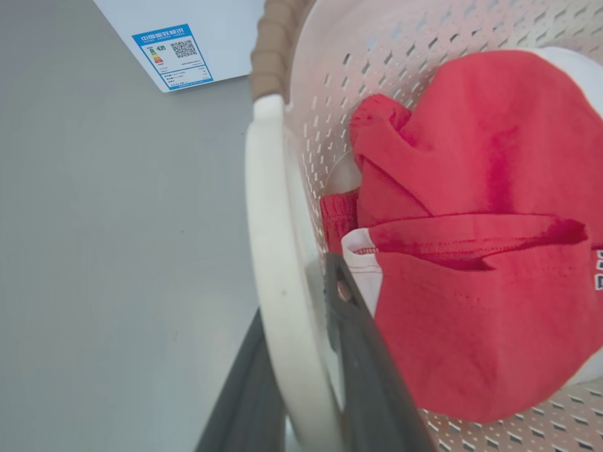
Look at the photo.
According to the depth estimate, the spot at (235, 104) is 48.7 centimeters from the camera.
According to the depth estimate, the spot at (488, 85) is 16.7 centimeters from the camera.
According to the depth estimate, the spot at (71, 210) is 47.6 centimeters from the camera.
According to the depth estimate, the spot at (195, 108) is 48.9 centimeters from the camera.
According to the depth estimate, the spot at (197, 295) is 43.7 centimeters from the camera.
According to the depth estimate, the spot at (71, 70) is 51.3 centimeters from the camera.
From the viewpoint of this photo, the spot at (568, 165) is 17.3 centimeters away.
